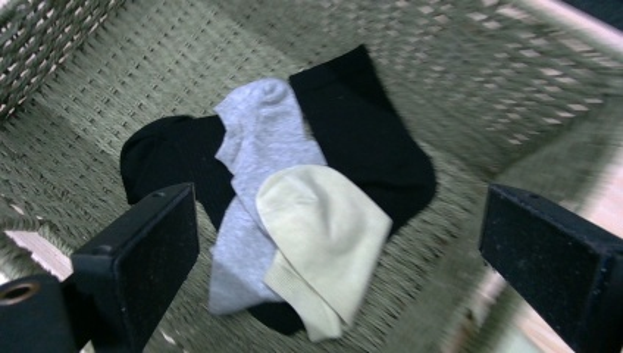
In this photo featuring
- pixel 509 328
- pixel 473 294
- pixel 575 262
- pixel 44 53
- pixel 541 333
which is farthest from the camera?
pixel 44 53

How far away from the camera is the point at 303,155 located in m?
0.255

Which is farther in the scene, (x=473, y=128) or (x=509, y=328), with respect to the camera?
(x=473, y=128)

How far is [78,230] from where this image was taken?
0.228 m

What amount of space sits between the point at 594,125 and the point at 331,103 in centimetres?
17.1

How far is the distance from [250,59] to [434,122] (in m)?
0.171

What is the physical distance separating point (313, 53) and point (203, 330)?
0.241m

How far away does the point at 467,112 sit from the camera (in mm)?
257

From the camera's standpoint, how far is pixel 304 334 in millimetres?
241

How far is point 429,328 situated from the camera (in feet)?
0.626

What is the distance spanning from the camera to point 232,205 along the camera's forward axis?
24.5 centimetres

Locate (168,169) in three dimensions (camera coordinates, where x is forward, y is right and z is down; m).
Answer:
(0.259, -0.116, -0.005)

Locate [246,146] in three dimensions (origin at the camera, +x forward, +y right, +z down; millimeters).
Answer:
(251, -51, -23)

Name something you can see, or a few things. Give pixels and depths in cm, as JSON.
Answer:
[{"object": "cream sock", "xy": [323, 227], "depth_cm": 22.7}]

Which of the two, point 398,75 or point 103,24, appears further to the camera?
point 103,24

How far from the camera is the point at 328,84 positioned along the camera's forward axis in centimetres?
27.2

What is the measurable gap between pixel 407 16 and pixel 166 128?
203mm

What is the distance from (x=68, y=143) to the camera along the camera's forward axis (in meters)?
0.279
